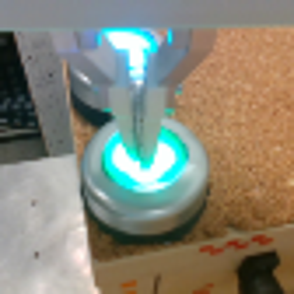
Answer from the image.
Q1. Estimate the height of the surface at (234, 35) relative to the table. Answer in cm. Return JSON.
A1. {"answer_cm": 0}

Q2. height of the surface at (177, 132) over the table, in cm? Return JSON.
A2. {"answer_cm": 4}

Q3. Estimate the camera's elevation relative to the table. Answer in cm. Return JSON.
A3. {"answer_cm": 19}

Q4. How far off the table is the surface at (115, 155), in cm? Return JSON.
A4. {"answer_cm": 4}

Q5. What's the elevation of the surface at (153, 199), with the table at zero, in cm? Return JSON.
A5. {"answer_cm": 3}

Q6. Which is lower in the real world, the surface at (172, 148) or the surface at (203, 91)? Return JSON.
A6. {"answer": "surface at (203, 91)"}

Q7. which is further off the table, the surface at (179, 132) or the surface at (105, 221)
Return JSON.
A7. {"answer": "surface at (179, 132)"}

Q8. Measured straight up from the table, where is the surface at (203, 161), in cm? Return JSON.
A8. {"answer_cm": 3}

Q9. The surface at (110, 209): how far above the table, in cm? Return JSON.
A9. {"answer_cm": 3}

